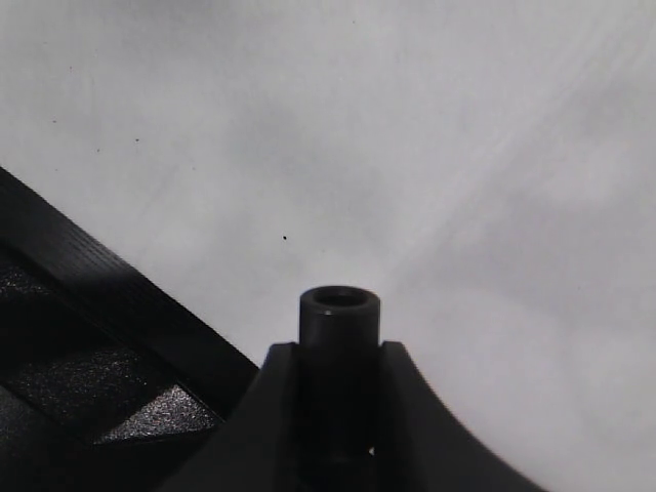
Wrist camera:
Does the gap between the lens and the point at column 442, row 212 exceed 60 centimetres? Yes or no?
No

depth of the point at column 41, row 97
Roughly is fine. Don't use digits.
Twenty-nine centimetres

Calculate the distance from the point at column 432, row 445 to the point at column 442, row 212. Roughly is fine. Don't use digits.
Twenty-one centimetres

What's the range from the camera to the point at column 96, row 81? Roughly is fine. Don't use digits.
Twenty-nine centimetres

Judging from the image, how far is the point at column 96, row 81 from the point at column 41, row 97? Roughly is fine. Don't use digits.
Three centimetres

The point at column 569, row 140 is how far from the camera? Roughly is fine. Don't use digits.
Twenty-seven centimetres

